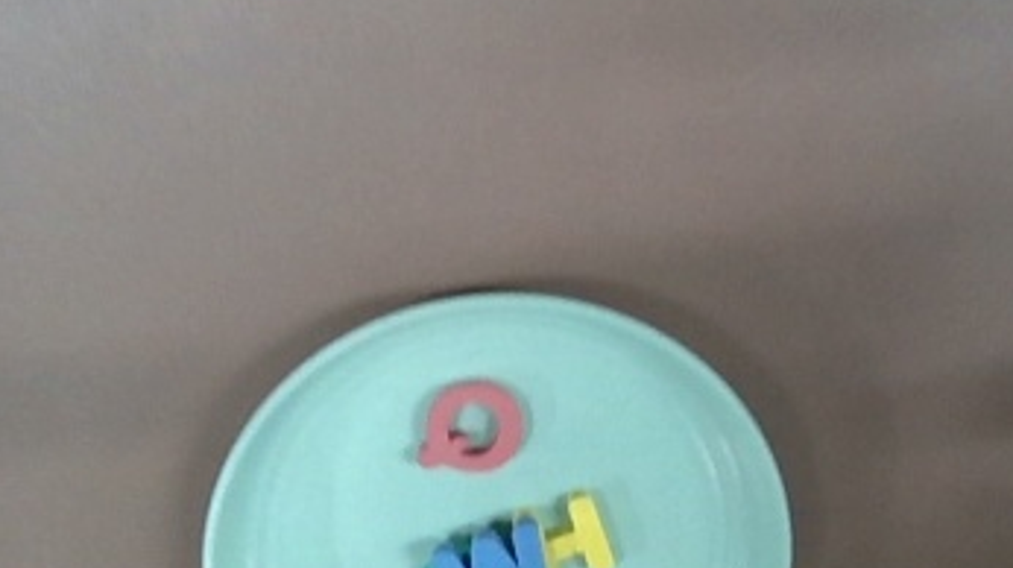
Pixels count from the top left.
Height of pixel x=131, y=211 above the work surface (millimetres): 0
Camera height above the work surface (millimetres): 377
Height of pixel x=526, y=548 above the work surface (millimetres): 19
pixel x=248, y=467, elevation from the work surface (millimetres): 17
